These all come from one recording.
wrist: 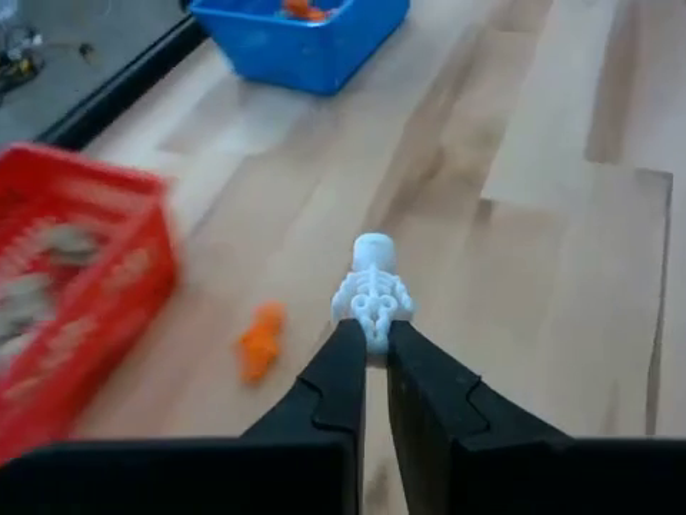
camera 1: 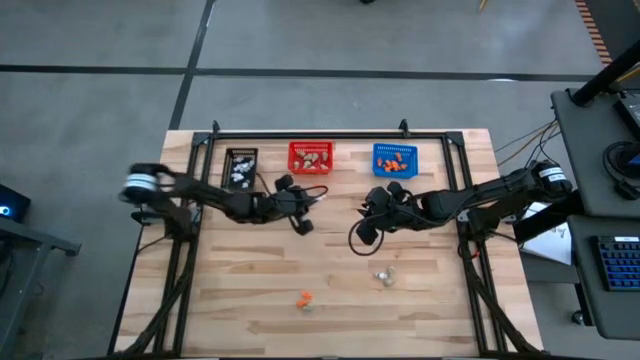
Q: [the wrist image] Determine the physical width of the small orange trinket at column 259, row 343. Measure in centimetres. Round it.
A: 2 centimeters.
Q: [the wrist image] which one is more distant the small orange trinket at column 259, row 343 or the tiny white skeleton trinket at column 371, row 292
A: The small orange trinket.
